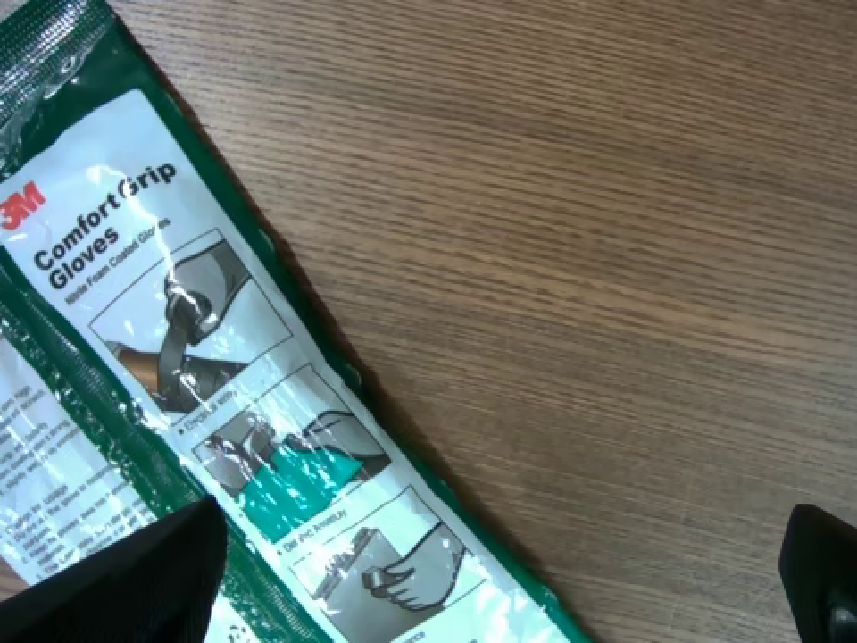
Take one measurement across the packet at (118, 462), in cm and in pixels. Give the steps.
Actual span: about 12.5 cm
Edges: (0, 552), (311, 317)
Apparent span = sqrt((311 - 0)^2 + (552 - 317)^2) = 390 px
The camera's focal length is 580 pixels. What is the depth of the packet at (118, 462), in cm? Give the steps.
Depth = focal length * actual span / apparent span = 580 * 12.5 / 390 = 18.6 cm
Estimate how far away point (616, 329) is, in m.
0.182
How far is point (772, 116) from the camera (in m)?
0.173
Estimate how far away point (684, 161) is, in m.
0.175
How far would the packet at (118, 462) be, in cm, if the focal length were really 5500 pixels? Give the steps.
Depth = focal length * actual span / apparent span = 5500 * 12.5 / 390 = 176.3 cm
